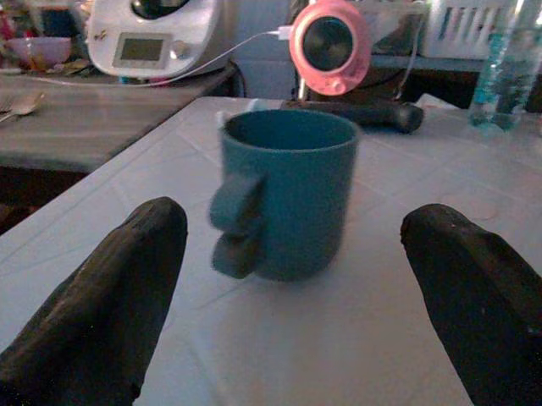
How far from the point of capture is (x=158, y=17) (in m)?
0.708

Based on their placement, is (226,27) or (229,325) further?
(226,27)

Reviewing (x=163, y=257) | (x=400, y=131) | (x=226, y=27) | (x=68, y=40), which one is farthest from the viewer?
(x=68, y=40)

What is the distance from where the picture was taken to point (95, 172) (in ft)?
1.108

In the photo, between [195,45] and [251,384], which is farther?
[195,45]

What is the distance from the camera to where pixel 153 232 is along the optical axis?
79mm

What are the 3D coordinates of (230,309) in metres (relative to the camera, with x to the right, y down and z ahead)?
(-0.021, 0.058, 0.181)

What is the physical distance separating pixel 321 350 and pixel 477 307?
0.103m

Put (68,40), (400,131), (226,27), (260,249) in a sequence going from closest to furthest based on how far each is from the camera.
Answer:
(260,249) → (400,131) → (226,27) → (68,40)

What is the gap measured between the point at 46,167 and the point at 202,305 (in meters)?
0.260

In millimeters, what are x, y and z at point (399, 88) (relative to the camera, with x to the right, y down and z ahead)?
(238, -205, 634)

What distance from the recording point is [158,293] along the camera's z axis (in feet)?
0.265

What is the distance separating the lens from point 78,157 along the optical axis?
0.346m

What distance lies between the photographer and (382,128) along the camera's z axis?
1.582 feet

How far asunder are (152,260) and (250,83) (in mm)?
828

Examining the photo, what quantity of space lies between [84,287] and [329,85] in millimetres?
552

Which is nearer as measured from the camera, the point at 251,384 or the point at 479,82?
the point at 251,384

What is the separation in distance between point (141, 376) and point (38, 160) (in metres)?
0.352

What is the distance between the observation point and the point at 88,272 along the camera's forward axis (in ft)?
0.213

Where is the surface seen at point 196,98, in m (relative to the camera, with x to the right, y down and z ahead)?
(-0.134, -0.180, 0.615)

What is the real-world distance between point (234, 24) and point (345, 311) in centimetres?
65.6

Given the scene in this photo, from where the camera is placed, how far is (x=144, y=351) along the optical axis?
0.247 ft

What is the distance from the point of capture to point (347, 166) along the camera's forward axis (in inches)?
7.12
